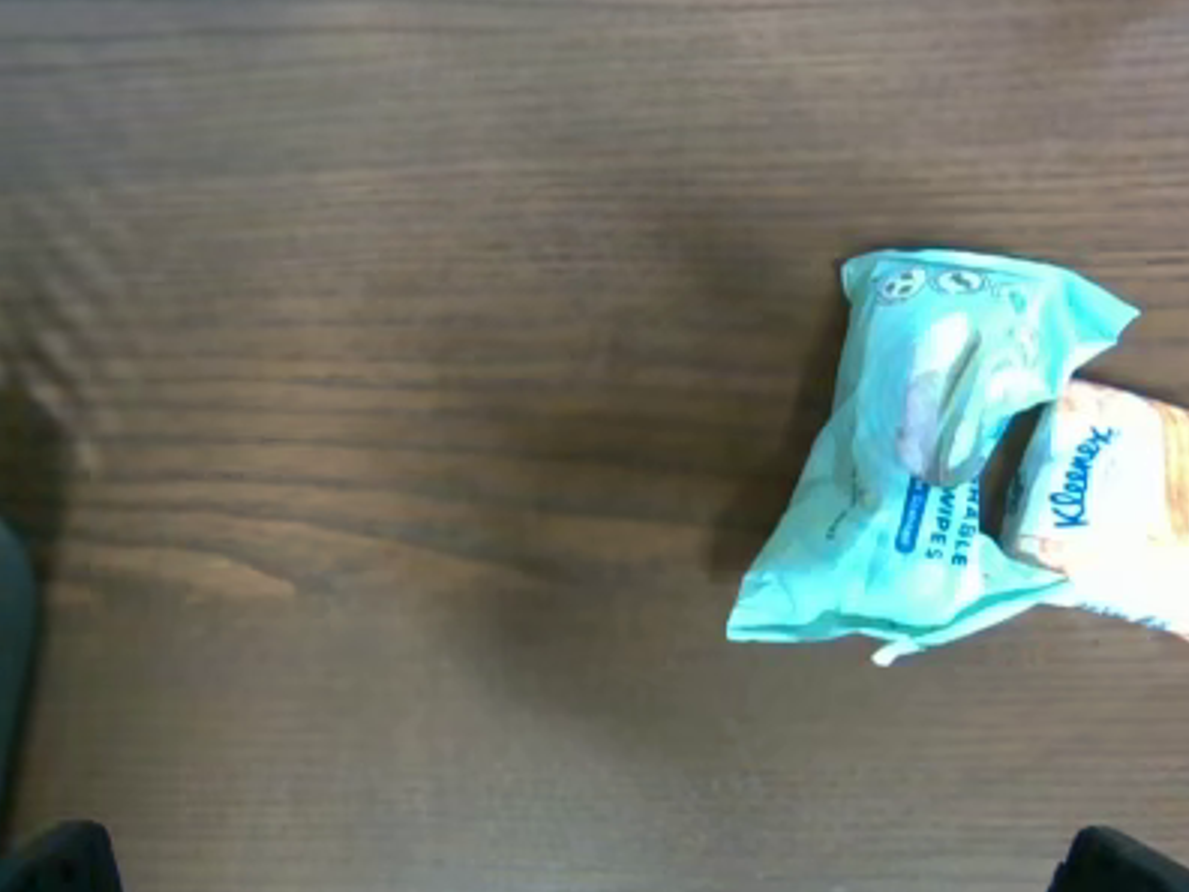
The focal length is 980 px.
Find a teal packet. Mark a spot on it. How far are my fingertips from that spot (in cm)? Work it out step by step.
Where the fingertips would meet: pixel (568, 882), depth ≈ 9.5 cm
Teal packet: pixel (881, 566), depth ≈ 22.7 cm
Forward = object depth − fingertip depth = 22.7 − 9.5 = 13.2 cm
Right of the fingertips ≈ 7.1 cm
Down from the fingertips ≈ -2.7 cm
Distance = √(forward² + right² + down²) = √(13.2² + 7.1² + (-2.7)²) = 15.2 cm
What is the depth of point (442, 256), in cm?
30.4
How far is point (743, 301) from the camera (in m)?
0.291
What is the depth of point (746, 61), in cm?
31.3
